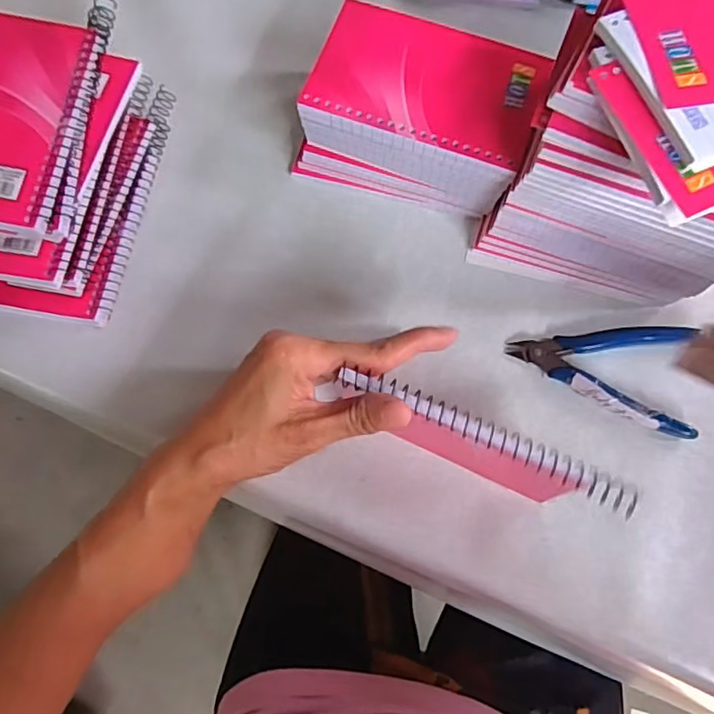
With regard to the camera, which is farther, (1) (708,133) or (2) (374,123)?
(2) (374,123)

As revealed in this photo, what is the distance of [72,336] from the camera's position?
36.9cm

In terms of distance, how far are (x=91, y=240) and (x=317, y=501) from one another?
21.7cm

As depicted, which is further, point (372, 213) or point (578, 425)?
point (372, 213)

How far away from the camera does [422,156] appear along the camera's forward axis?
338 mm

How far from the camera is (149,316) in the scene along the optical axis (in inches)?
14.83

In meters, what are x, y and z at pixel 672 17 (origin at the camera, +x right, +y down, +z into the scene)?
(0.141, -0.150, 0.257)

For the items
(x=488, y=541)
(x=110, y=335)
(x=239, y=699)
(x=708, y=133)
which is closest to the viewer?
(x=708, y=133)

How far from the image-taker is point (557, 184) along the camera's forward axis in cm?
30.1

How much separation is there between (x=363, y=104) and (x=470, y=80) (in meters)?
0.064

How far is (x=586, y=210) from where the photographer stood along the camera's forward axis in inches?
12.21

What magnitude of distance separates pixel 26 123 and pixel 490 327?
0.986ft

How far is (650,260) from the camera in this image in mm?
326

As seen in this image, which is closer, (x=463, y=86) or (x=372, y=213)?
(x=463, y=86)

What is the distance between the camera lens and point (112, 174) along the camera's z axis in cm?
38.1

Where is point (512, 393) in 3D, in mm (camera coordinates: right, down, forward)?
(97, 23, 351)

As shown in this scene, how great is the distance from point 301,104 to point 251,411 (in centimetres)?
18.4

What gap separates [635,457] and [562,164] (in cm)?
17.8

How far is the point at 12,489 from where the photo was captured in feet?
3.998

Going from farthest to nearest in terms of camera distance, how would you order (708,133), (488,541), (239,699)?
(239,699), (488,541), (708,133)

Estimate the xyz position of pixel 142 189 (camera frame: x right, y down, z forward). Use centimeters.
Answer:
(-14.6, -11.4, 39.9)

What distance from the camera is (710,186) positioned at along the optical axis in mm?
238

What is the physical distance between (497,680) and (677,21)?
0.447 meters
